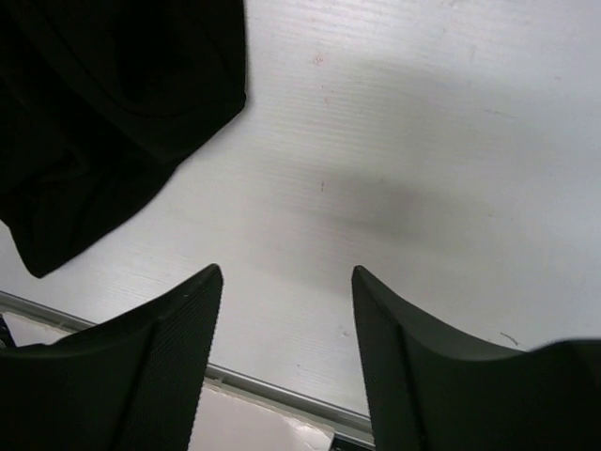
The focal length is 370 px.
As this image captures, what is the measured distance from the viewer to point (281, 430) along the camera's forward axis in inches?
15.58

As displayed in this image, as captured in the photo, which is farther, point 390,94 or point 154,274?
point 154,274

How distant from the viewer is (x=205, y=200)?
271mm

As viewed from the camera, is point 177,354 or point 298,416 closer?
point 177,354

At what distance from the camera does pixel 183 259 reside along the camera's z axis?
1.017 feet

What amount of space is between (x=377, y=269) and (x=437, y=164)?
0.278 ft

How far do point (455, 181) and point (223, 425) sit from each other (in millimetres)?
375

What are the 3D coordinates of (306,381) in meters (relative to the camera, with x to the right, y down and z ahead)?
(0.006, 0.144, 0.349)

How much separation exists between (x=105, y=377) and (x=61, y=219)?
0.29 metres

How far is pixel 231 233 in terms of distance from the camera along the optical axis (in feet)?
0.92

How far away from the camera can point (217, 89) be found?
0.21m

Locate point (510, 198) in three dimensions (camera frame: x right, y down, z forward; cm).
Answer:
(12.0, -1.9, 20.9)

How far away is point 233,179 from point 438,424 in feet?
0.71

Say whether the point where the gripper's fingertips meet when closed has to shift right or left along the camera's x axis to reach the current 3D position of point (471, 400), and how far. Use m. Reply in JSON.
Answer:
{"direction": "right", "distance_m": 0.031}

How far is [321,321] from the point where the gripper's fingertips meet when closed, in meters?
0.17

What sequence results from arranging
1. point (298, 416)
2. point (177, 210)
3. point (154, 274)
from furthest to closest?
point (298, 416) → point (154, 274) → point (177, 210)

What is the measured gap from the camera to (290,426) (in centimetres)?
38.5

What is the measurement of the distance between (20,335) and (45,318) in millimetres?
59

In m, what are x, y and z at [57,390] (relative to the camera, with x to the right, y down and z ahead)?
(-0.034, 0.022, 0.051)

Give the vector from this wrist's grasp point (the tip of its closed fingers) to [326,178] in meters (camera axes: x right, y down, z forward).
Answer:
(0.023, -0.050, 0.086)

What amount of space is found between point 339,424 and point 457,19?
1.178 ft

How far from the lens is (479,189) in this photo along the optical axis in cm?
21.1

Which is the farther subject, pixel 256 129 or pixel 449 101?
pixel 256 129

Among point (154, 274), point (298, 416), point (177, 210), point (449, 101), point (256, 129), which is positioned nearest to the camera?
point (449, 101)

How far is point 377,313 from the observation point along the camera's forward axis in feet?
0.32

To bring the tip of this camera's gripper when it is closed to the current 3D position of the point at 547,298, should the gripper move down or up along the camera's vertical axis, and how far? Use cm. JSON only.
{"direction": "down", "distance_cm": 2.7}

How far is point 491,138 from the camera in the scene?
196mm
